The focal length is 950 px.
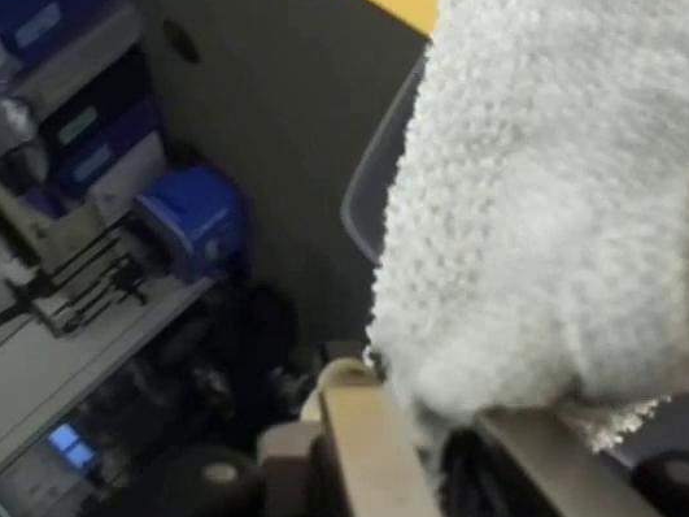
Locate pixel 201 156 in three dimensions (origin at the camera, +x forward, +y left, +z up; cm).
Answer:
(478.9, 72.8, 51.8)

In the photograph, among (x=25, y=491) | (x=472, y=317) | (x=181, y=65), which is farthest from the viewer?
(x=25, y=491)

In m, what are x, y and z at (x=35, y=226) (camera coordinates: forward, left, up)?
(4.842, 1.622, 0.169)

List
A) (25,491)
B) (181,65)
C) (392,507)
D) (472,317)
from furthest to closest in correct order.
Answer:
(25,491), (181,65), (472,317), (392,507)

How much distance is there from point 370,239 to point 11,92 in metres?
3.150

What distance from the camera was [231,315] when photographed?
566.6 centimetres

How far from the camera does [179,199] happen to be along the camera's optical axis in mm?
4881

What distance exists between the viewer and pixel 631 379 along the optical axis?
12.2cm

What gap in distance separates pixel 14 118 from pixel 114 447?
259.8cm

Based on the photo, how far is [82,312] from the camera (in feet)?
17.490

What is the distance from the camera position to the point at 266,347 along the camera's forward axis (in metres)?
5.761

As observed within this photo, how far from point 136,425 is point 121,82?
2391mm

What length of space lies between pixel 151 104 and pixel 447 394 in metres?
4.650

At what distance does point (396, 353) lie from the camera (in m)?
0.140

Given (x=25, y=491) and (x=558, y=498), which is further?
(x=25, y=491)

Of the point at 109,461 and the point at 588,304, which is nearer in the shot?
the point at 588,304

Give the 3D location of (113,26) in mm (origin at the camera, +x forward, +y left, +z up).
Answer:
(3942, 975, 980)

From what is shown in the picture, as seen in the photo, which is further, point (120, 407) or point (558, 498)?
point (120, 407)

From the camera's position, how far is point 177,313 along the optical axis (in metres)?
5.539

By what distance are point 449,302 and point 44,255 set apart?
16.752 ft

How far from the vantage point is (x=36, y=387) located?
209.66 inches

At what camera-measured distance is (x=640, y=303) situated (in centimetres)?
12.1
